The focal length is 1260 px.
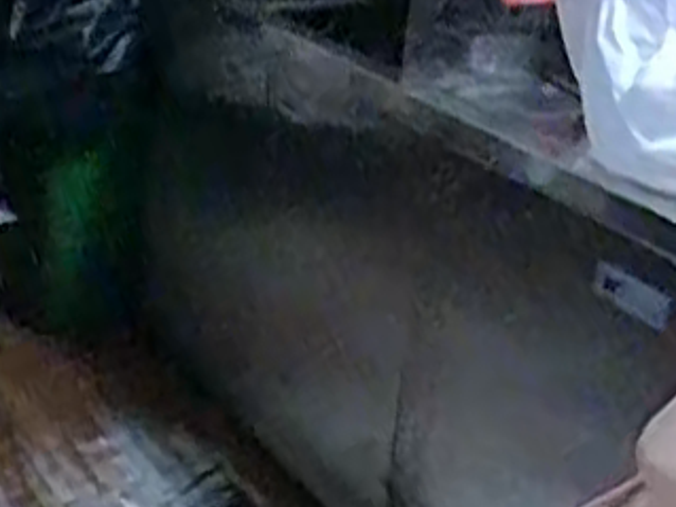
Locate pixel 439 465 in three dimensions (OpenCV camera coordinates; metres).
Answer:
(0.156, 0.327, 1.974)

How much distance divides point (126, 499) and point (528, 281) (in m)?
0.826

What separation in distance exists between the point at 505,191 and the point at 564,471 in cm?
50.0

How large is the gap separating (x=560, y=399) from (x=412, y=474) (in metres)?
0.279

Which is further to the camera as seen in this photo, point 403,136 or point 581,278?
point 581,278

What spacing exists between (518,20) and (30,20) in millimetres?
881

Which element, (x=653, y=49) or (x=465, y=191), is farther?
(x=465, y=191)

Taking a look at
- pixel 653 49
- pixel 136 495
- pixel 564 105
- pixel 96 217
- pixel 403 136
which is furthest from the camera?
pixel 96 217

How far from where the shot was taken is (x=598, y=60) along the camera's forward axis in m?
1.600

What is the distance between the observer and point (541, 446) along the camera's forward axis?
6.699 ft

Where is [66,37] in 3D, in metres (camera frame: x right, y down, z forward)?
(-0.513, -0.409, 2.351)

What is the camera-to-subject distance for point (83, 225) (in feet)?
8.893

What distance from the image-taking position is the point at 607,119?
5.064ft

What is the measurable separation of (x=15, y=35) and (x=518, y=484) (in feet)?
3.717

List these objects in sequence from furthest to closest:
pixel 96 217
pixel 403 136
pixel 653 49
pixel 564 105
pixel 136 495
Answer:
1. pixel 96 217
2. pixel 136 495
3. pixel 564 105
4. pixel 403 136
5. pixel 653 49

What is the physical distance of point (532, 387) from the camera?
2.019 m

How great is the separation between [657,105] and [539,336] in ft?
1.843

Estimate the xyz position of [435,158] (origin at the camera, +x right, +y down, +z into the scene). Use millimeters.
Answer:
(135, -132, 1753)

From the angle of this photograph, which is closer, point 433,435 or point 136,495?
point 433,435

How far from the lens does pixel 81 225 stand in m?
2.708

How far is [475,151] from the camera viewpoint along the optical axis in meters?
1.803

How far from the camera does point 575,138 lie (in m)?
1.974

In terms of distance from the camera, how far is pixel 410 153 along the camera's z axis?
173.1 centimetres
